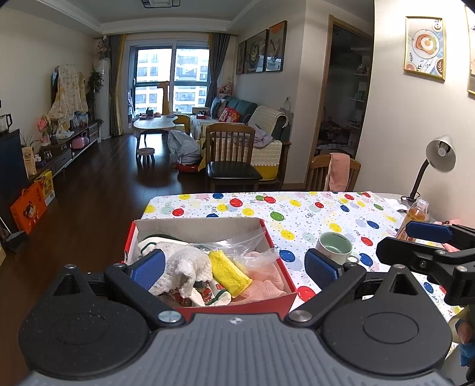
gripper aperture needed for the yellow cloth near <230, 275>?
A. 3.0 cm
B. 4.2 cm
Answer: B. 4.2 cm
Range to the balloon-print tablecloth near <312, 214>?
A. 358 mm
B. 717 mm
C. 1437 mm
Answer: B. 717 mm
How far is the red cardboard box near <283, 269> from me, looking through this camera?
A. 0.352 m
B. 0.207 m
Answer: A. 0.352 m
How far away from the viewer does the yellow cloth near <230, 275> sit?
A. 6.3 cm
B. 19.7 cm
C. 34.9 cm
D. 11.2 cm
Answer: C. 34.9 cm
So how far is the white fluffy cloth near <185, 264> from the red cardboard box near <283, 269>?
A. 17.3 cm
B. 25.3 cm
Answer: A. 17.3 cm
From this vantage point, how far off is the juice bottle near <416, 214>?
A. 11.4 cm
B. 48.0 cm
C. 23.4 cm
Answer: B. 48.0 cm
